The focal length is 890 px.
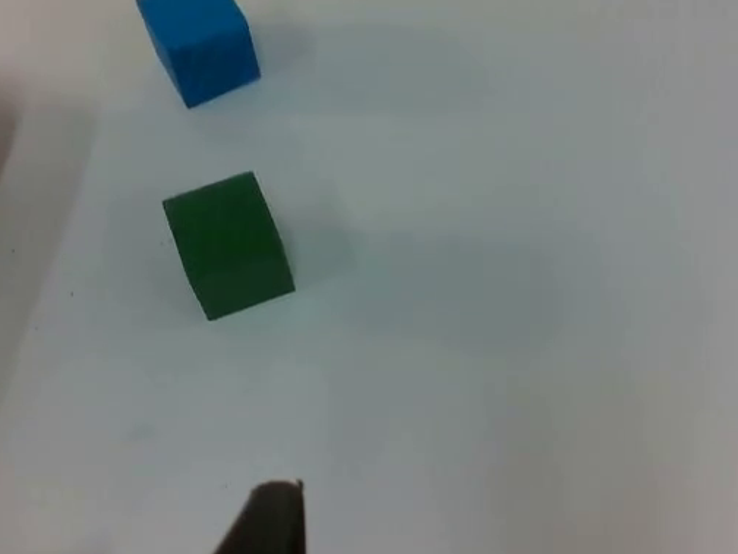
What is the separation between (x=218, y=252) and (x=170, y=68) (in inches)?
5.55

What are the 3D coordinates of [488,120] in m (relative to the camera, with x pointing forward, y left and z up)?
(0.517, -0.068, 0.089)

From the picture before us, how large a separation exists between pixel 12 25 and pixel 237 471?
1.100 feet

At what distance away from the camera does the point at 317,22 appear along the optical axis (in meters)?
0.559

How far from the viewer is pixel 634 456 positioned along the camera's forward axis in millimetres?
420

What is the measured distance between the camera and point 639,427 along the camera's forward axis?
0.427 m

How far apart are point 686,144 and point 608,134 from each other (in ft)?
0.136

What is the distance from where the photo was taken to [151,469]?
16.89 inches

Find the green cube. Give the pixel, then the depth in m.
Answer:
(227, 242), 0.431 m

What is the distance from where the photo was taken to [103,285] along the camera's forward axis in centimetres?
47.9

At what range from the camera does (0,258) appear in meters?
0.490

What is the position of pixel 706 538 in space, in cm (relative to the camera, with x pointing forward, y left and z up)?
(40.2, -15.0, -11.6)

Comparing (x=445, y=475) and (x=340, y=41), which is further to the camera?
(x=340, y=41)

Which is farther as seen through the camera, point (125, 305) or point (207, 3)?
point (207, 3)

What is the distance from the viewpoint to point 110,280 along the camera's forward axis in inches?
18.90

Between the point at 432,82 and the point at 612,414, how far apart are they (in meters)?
0.222

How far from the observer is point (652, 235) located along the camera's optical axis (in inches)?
18.74
